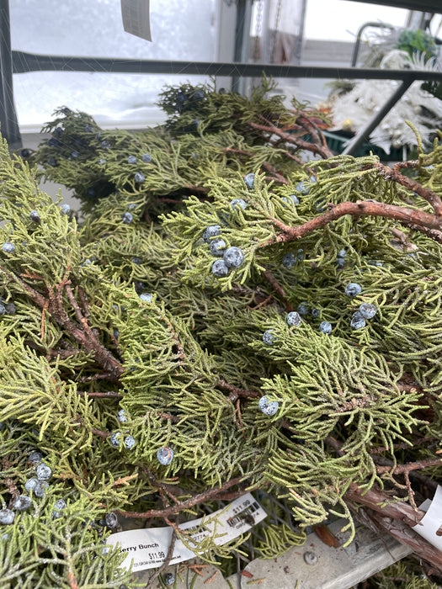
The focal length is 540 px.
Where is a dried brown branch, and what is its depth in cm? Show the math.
Location: (186, 503)
Edges: (124, 515), (242, 480)
Apparent size = sqrt((242 - 124)^2 + (515 - 480)^2) = 123 px
Actual size ≈ 9.5 cm
Depth = focal length * actual size / apparent size = 540 * 9.5 / 123 = 41.7 cm
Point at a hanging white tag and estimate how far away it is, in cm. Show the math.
Location: (212, 525)
Edges: (123, 552), (264, 512)
Apparent size = sqrt((264 - 123)^2 + (552 - 512)^2) = 147 px
Actual size ≈ 11.9 cm
Depth = focal length * actual size / apparent size = 540 * 11.9 / 147 = 43.7 cm
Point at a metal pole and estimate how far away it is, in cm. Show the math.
Location: (376, 119)
Edges: (346, 154), (409, 80)
Apparent size = sqrt((409 - 346)^2 + (154 - 80)^2) = 97 px
Actual size ≈ 12.2 cm
Depth = focal length * actual size / apparent size = 540 * 12.2 / 97 = 67.9 cm
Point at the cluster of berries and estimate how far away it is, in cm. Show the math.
Location: (221, 244)
Edges: (216, 276), (247, 174)
Apparent size = sqrt((247 - 216)^2 + (276 - 174)^2) = 107 px
Actual size ≈ 6.7 cm
Depth = focal length * actual size / apparent size = 540 * 6.7 / 107 = 33.8 cm
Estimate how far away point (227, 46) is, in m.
0.518
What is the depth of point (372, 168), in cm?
35.4
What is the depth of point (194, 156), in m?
0.547
